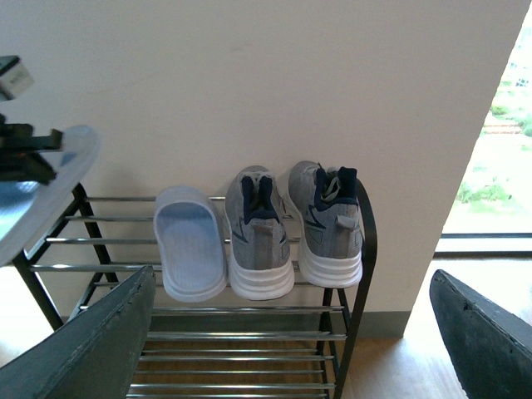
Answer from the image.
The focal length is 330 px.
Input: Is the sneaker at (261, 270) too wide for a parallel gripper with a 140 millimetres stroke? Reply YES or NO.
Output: NO.
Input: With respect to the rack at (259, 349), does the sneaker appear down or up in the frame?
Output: Up.
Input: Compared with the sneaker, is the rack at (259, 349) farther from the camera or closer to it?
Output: Farther.
